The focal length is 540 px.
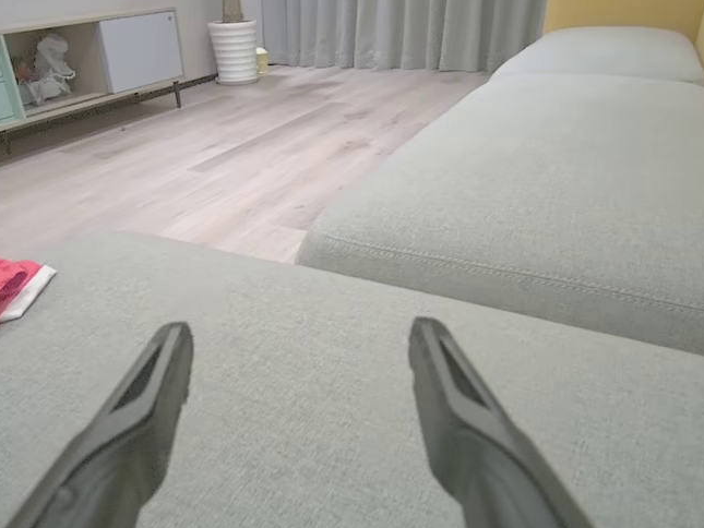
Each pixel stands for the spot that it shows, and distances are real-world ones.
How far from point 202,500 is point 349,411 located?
10.2 centimetres

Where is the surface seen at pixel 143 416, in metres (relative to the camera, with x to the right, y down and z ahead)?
(-0.032, 0.024, 0.079)

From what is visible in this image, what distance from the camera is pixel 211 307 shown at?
1.454ft

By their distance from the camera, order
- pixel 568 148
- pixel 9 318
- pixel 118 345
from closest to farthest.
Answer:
pixel 118 345, pixel 9 318, pixel 568 148

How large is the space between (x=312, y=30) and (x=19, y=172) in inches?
104.10

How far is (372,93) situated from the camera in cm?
316.6

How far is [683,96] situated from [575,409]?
3.730 ft

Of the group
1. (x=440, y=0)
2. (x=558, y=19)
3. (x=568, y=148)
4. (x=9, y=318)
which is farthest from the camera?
(x=440, y=0)

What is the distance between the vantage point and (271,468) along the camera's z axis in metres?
0.29

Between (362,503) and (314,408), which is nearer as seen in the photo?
(362,503)

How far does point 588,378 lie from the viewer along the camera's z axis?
0.37m

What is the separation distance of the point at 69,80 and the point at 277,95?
3.777ft

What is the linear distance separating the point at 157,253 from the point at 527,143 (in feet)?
1.94

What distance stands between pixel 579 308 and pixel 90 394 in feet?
1.53

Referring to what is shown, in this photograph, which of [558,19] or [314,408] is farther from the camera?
[558,19]

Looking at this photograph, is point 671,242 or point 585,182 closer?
point 671,242

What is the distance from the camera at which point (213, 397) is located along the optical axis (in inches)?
13.33

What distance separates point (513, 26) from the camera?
3.53 m

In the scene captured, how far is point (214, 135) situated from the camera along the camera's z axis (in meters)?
2.41

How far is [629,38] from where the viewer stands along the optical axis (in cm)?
207.0

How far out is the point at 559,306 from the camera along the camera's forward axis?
57.4 centimetres

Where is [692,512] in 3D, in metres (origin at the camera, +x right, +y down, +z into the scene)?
(0.165, 0.121, 0.269)

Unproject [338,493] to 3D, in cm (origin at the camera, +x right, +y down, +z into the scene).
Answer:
(-0.7, 11.9, 27.3)
